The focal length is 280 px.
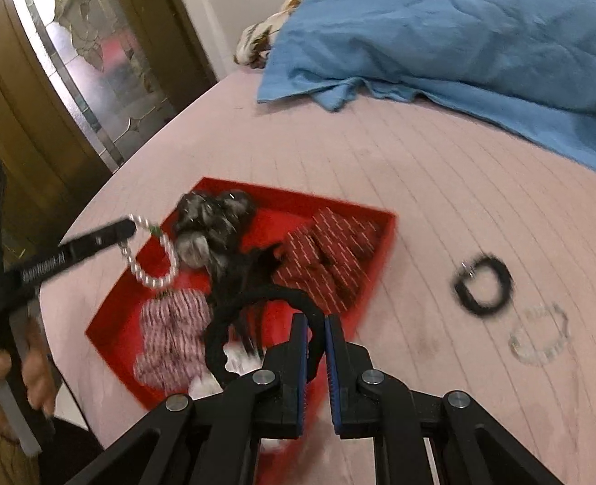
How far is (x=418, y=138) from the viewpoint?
0.332 meters

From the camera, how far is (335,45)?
16.40 inches

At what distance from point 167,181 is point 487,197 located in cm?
46.1

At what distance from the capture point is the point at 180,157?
46.9 centimetres

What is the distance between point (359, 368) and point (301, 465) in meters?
0.133

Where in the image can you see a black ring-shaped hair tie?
[225,321]

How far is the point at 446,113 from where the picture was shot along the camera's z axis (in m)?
0.358

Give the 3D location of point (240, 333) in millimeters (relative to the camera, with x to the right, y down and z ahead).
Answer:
(-42, 66, 192)

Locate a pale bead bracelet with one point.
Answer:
(540, 333)

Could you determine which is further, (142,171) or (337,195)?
(142,171)

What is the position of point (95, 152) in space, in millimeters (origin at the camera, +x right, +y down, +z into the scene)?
(-702, -313, 744)

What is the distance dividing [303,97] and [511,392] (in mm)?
536

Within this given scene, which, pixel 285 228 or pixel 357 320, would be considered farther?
pixel 285 228

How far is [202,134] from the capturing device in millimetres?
500

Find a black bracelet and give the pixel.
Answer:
(483, 284)

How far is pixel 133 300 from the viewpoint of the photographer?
0.883ft

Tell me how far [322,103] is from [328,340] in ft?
1.414

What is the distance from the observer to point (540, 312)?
0.163m

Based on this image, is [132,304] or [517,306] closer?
[517,306]

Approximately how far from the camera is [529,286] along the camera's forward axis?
0.586 ft
